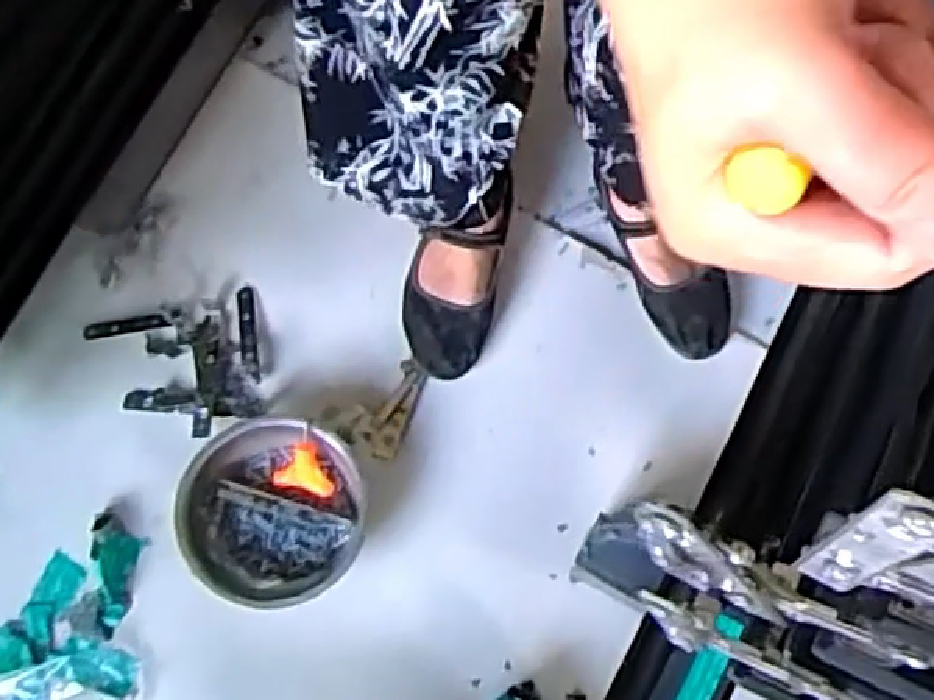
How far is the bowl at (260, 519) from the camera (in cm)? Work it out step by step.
Edges: (174, 513), (365, 513)
True span ≈ 18.7 cm
Apparent span = 365 - 174 = 191 px
Focal length ≈ 1020 px
Depth = focal length × true span / apparent span = 1020 × 18.7 / 191 = 99.9 cm
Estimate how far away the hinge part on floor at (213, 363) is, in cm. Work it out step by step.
Edges: (83, 337), (257, 294)
True span ≈ 18.9 cm
Apparent span = √((257 - 83)² + (337 - 294)²) = 179 px
Depth = focal length × true span / apparent span = 1020 × 18.9 / 179 = 107.7 cm
